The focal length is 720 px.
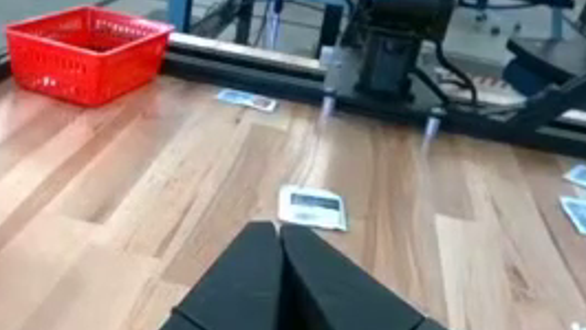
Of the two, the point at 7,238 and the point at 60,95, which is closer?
the point at 7,238

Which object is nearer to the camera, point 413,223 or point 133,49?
point 413,223

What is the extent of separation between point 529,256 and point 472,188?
104 mm

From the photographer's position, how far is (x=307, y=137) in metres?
0.665

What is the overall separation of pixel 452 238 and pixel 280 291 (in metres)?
0.466

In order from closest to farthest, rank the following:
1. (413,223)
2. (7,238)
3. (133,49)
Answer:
(7,238) < (413,223) < (133,49)

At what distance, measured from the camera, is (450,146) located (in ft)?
2.329

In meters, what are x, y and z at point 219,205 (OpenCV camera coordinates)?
(-0.054, 0.029, 0.516)

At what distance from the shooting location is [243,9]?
2698 millimetres

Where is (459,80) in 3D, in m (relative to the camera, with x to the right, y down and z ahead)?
(0.179, -0.093, 0.795)

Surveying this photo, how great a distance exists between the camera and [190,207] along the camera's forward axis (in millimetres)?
505

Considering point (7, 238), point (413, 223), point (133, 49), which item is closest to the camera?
point (7, 238)

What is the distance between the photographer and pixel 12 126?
0.579m

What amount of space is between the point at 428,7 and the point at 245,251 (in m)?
0.649

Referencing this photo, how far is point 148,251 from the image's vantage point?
443mm

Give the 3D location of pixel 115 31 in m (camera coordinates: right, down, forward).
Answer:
(-0.194, -0.145, 0.758)

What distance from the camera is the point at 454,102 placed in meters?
0.753

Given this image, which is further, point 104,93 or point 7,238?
point 104,93

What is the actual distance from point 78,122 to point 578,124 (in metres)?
0.509

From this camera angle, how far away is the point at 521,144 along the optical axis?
2.439 ft

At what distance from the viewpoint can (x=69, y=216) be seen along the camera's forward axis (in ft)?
1.515

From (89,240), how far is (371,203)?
0.739 feet

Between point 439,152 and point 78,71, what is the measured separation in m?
0.343
